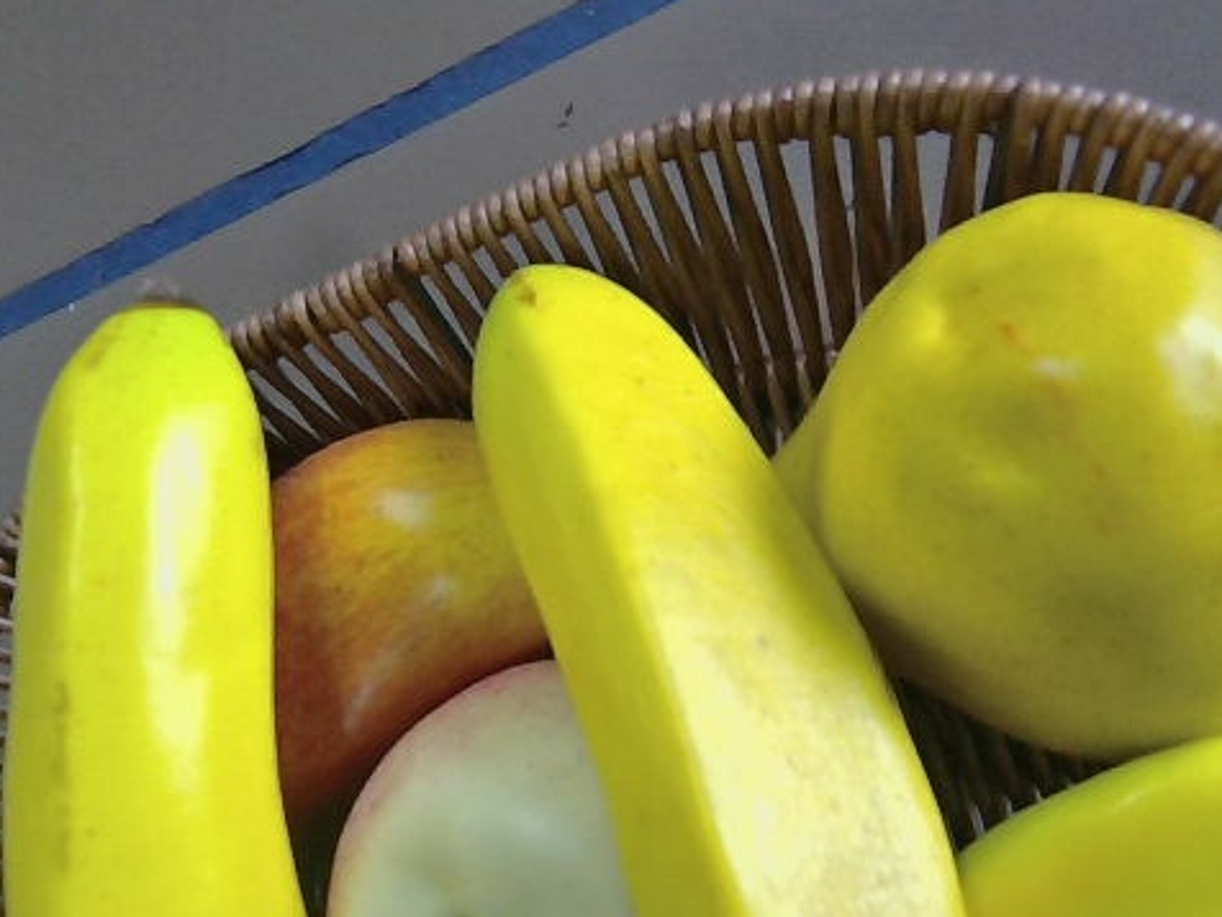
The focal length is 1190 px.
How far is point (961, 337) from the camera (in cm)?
14.6
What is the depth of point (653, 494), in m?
0.156
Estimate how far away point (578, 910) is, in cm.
16.1
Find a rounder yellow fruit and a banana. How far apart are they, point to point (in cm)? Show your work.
Rounder yellow fruit: pixel (1056, 468), depth ≈ 13.6 cm
Banana: pixel (779, 823), depth ≈ 13.6 cm
Gap in the image plane ≈ 5.2 cm
Depth gap = 13.6 - 13.6 = 0.0 cm
Straight-line distance = √(gap in the image plane² + depth gap²) = √(5.2² + 0.0²) = 5.2 cm
